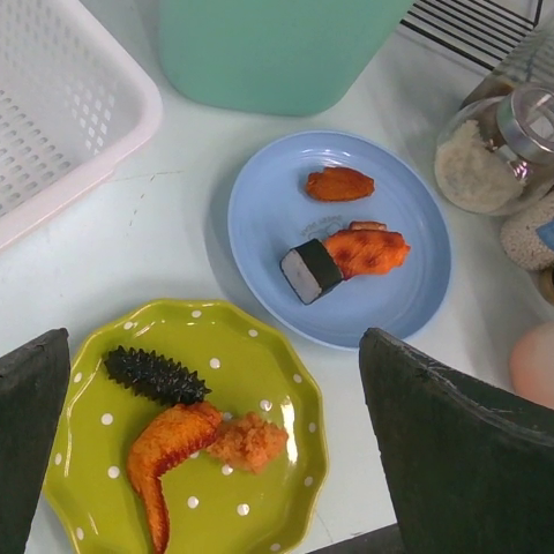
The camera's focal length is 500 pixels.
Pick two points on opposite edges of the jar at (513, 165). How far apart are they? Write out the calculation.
Actual span: about 9.8 cm
Edges: (489, 99), (528, 205)
Span in pixels = sqrt((528 - 489)^2 + (205 - 99)^2) = 113 px
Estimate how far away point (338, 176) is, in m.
0.436
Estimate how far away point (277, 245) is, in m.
0.418
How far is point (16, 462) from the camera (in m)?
0.110
